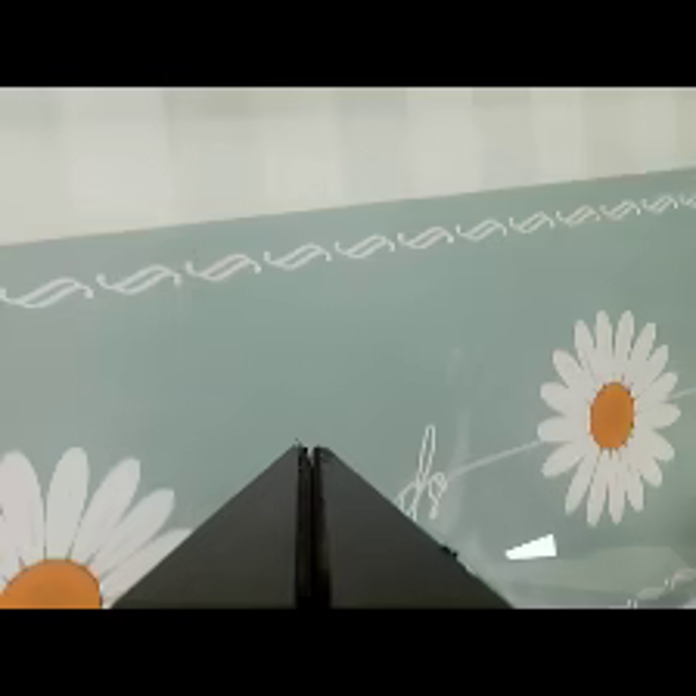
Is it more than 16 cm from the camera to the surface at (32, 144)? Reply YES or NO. YES
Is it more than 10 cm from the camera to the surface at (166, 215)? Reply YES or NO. YES
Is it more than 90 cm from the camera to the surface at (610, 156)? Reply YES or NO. NO
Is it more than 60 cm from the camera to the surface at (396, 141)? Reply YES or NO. NO
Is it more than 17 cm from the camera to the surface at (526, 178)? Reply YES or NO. YES
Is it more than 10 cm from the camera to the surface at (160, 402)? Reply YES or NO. YES
